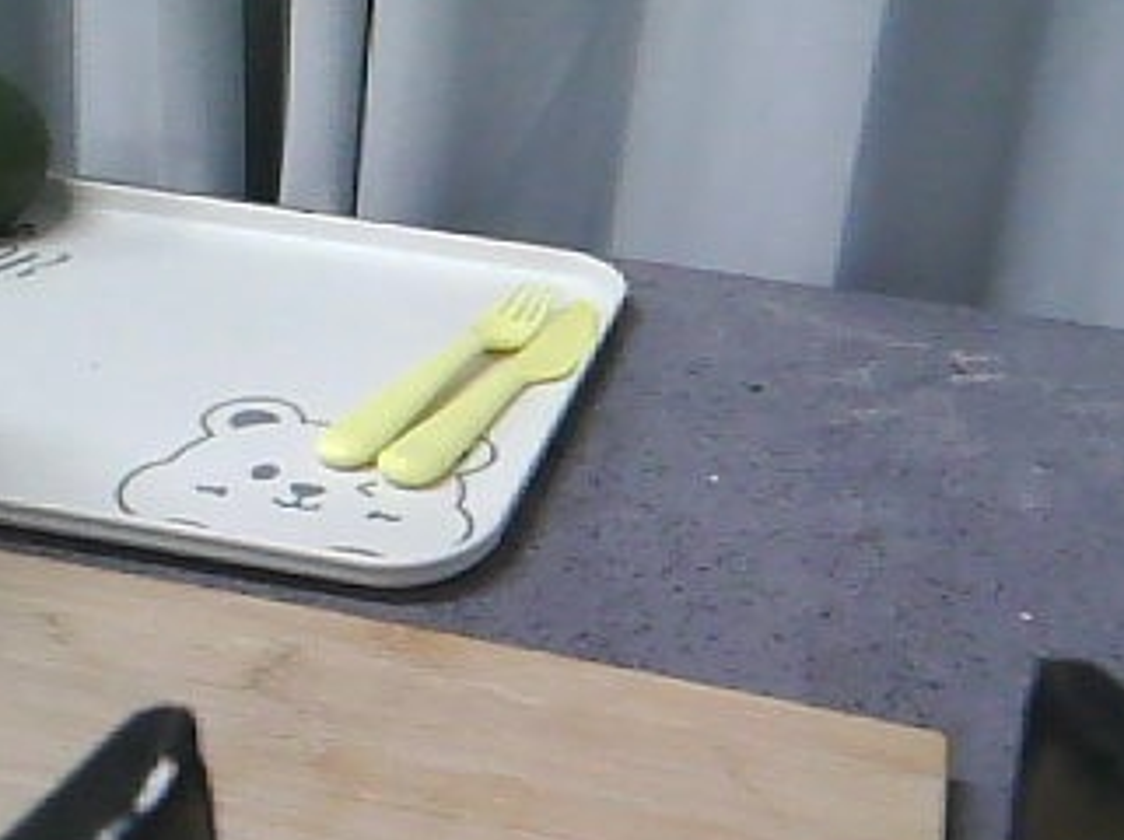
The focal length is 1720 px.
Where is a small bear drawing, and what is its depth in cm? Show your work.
Pixel: (250, 484)
Endpoints: (171, 451), (466, 512)
Size in the image = √((466 - 171)² + (512 - 451)²) = 301 px
True size ≈ 10.3 cm
Depth = focal length × true size / size in the image = 1720 × 10.3 / 301 = 58.9 cm
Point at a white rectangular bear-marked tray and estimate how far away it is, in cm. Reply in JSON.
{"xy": [127, 372], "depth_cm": 62.7}
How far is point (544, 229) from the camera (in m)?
0.821
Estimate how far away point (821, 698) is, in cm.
47.8
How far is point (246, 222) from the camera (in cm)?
75.7
